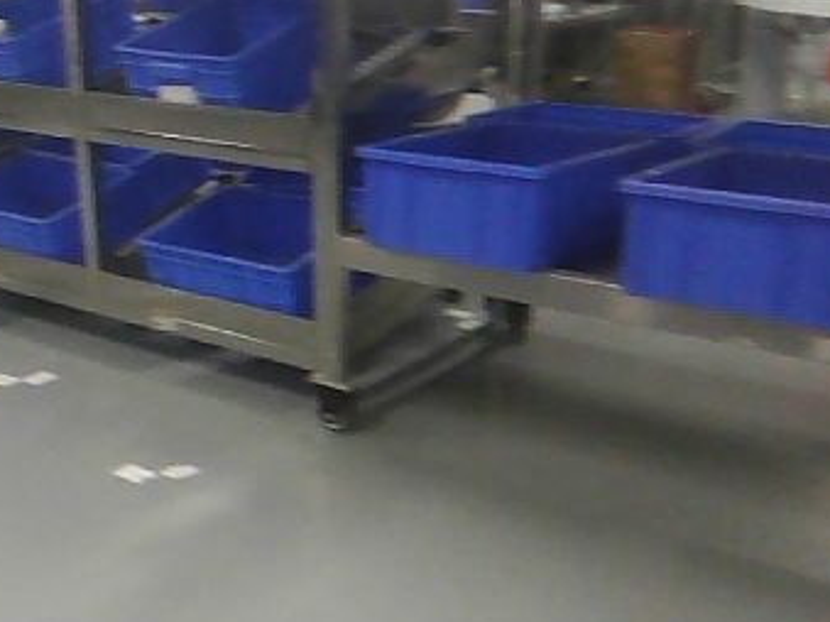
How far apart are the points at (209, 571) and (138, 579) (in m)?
0.117
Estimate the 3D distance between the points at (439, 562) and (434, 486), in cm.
27.8
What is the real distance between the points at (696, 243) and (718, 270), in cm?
6.5
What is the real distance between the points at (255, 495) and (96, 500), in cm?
28.4
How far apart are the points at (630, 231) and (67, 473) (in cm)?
104.6
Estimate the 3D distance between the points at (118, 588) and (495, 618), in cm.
57.1
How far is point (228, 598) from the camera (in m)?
1.841
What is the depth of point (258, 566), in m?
1.929
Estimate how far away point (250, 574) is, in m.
1.928
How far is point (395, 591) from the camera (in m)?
1.852
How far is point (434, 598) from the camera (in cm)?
180.6
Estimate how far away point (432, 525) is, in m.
2.014
